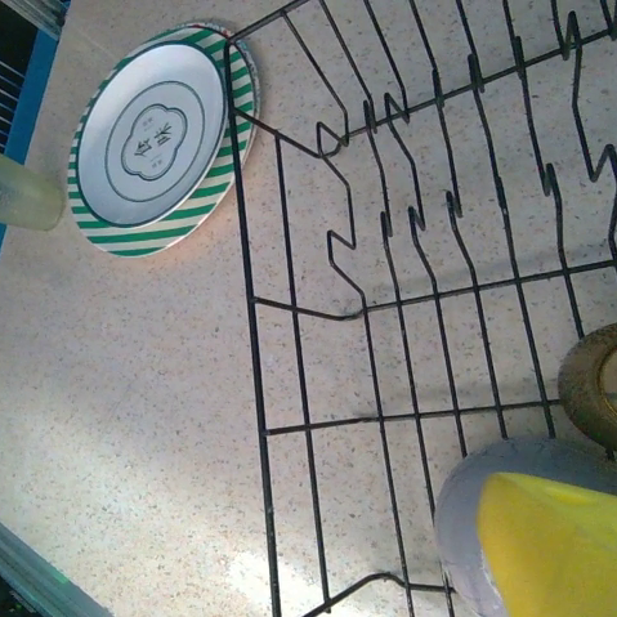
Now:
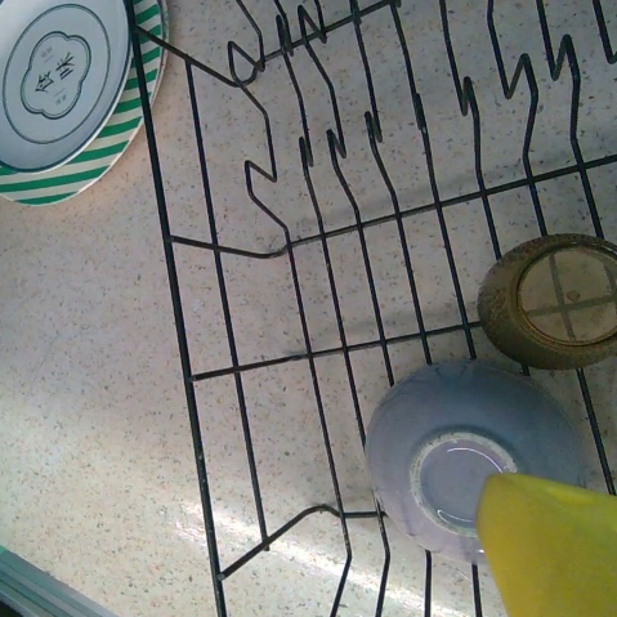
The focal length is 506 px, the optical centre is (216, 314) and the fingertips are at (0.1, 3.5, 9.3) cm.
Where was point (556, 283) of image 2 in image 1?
out of view
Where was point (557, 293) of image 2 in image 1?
out of view
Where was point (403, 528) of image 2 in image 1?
[473, 607]
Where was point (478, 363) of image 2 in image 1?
[557, 443]
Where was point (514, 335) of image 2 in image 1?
[595, 417]
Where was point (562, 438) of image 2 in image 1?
out of view
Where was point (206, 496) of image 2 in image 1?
[273, 547]
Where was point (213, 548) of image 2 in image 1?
[276, 602]
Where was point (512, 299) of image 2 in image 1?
[593, 381]
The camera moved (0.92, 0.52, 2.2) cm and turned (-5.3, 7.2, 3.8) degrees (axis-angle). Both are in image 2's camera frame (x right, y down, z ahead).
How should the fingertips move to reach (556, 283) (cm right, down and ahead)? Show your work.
Same point in image 1: out of view, so can't triangulate
Estimated depth: about 21.7 cm
Right of the camera = (x - centre x) * depth / focal length = (556 - 216) * 21.7 / 506 = 14.6 cm
Down from the camera = (y - centre y) * depth / focal length = (283 - 314) * 21.7 / 506 = -1.3 cm
Offset = (right, down, depth) - fingertips = (14.6, -1.3, 21.7) - (0.1, 3.5, 9.3) = (14.5, -4.8, 12.4) cm
Would closing now pinch that exact spot? no
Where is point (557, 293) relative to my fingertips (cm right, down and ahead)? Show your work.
Same point in image 1: out of view, so can't triangulate
Estimated depth: about 21.6 cm
Right of the camera = (x - centre x) * depth / focal length = (557 - 216) * 21.6 / 506 = 14.6 cm
Down from the camera = (y - centre y) * depth / focal length = (293 - 314) * 21.6 / 506 = -0.9 cm
Offset = (right, down, depth) - fingertips = (14.6, -0.9, 21.6) - (0.1, 3.5, 9.3) = (14.5, -4.4, 12.3) cm
Would closing now pinch that exact spot? no
